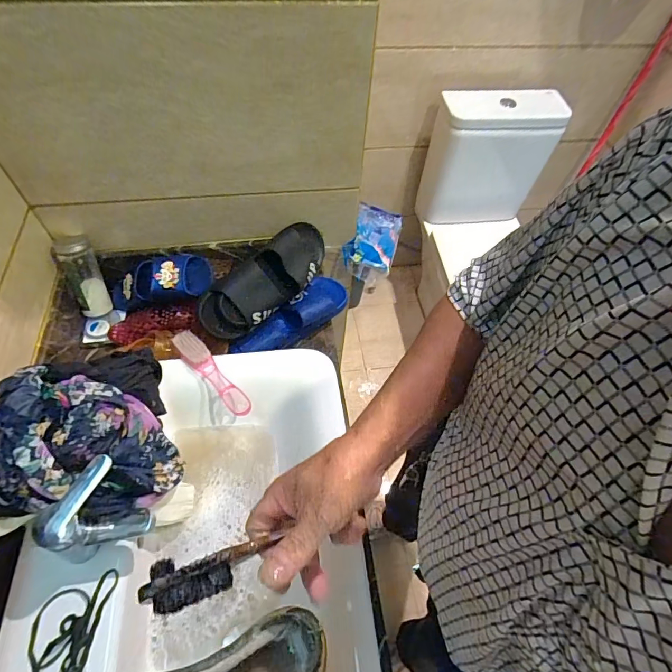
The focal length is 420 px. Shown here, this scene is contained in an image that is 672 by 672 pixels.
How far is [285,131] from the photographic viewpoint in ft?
2.381

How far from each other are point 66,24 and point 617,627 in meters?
0.796

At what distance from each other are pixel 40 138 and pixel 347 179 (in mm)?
510

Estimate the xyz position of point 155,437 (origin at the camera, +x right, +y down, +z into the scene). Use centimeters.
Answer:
(-24.4, 13.7, 56.7)

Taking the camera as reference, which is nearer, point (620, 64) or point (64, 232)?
point (64, 232)

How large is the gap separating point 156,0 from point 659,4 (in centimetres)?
162.9

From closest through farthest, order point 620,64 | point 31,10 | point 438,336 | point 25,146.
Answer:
point 438,336
point 31,10
point 25,146
point 620,64

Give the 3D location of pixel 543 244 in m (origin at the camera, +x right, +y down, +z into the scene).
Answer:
(0.169, -0.074, 0.341)

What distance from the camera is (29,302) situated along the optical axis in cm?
73.1

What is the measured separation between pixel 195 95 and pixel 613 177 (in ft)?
1.996

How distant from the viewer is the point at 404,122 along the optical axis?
4.567ft

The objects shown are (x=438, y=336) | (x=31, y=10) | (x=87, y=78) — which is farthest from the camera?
(x=87, y=78)

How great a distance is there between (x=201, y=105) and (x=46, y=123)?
0.232m

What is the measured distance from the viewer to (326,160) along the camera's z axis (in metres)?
0.785

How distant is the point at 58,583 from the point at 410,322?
1476mm

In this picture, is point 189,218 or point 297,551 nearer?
point 297,551

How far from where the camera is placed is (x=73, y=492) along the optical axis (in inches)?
19.30

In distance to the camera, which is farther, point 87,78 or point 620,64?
point 620,64

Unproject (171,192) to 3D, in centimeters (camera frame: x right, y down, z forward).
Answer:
(-29.9, -26.0, 76.3)

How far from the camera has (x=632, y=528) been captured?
0.218 m

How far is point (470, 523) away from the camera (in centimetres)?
33.5

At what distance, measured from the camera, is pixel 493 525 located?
0.306m

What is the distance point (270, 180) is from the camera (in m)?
0.786
